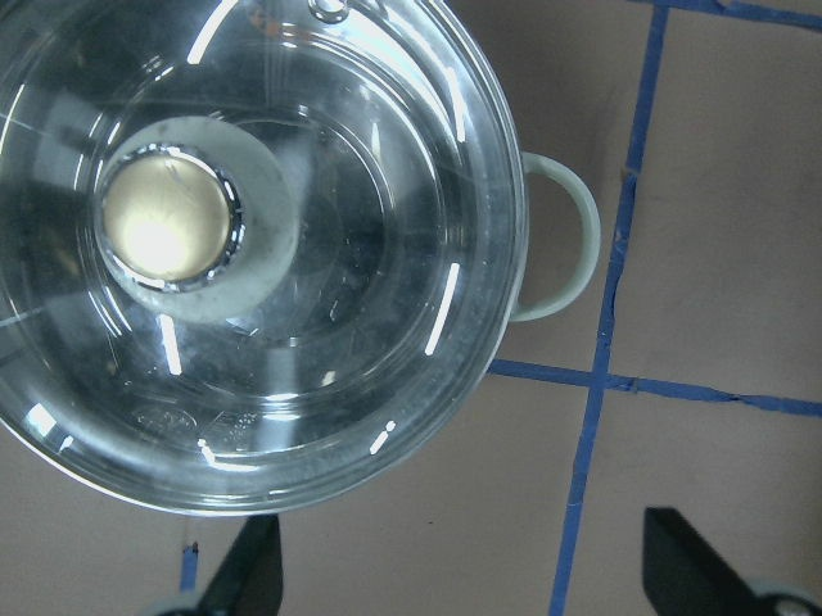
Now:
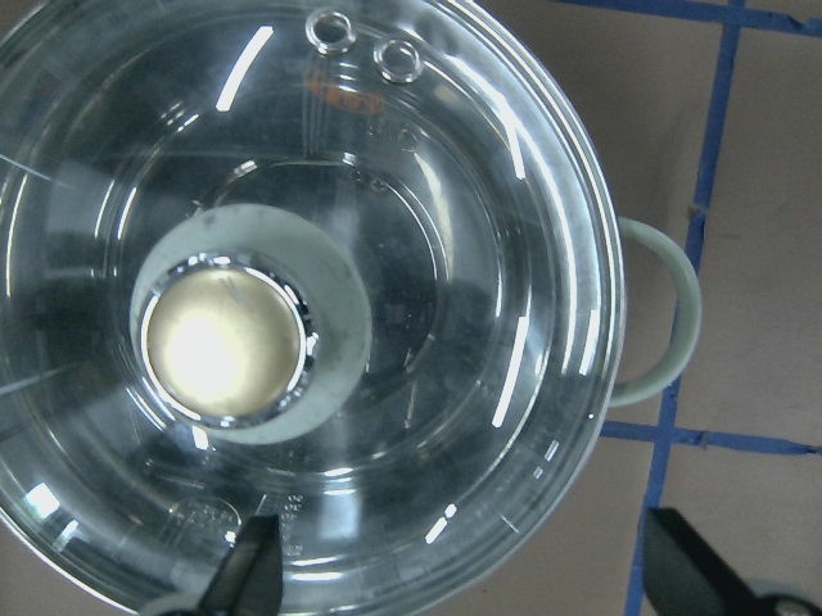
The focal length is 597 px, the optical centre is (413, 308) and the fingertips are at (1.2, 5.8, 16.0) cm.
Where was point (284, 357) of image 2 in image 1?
[214, 231]
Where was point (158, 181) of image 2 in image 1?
[139, 124]
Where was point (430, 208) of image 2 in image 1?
[377, 155]
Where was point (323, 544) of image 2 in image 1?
[268, 444]
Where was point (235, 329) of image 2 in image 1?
[175, 205]
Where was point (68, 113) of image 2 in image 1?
[56, 49]
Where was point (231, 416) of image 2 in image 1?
[169, 280]
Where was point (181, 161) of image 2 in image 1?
[158, 107]
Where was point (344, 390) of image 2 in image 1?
[275, 278]
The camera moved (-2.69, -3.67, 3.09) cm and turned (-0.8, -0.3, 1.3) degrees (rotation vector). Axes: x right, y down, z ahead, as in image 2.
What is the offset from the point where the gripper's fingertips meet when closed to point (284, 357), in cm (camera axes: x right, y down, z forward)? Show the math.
Match in image 1: (214, 231)
Lens distortion: small
Corrected for the turn = (214, 231) rotated by (0.8, 0.3, -1.3) degrees = (215, 227)
Disparity in y = 227 - 357 = -130 px
Pixels from centre = 227 - 308 = -81 px
Depth = (focal length * move down - pixels from centre * move ahead) / disparity = (597 * (-3.67) - (-81) * 3.09) / (-130) = (-2190.99 - (-250.29)) / (-130) = -1940.7 / (-130) = 14.9 cm
Right of the camera = (x - centre x) * depth / focal length = (284 - 413) * 14.9 / 597 = -3.2 cm
Down from the camera = (y - centre y) * depth / focal length = (357 - 308) * 14.9 / 597 = 1.2 cm
Offset = (right, down, depth) - fingertips = (-3.2, 1.2, 14.9) - (1.2, 5.8, 16.0) = (-4.4, -4.6, -1.1) cm
Between the fingers? no
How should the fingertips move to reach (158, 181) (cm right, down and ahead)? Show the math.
Match in image 1: (139, 124)
Lens distortion: small
Corrected for the turn = (139, 124) rotated by (0.8, 0.3, -1.3) degrees = (137, 122)
Disparity in y = 122 - 181 = -59 px
Pixels from centre = 122 - 308 = -186 px
Depth = (focal length * move down - pixels from centre * move ahead) / disparity = (597 * (-3.67) - (-186) * 3.09) / (-59) = (-2190.99 - (-574.74)) / (-59) = -1616.25 / (-59) = 27.4 cm
Right of the camera = (x - centre x) * depth / focal length = (158 - 413) * 27.4 / 597 = -11.7 cm
Down from the camera = (y - centre y) * depth / focal length = (181 - 308) * 27.4 / 597 = -5.8 cm
Offset = (right, down, depth) - fingertips = (-11.7, -5.8, 27.4) - (1.2, 5.8, 16.0) = (-12.9, -11.6, 11.4) cm
Between the fingers? no
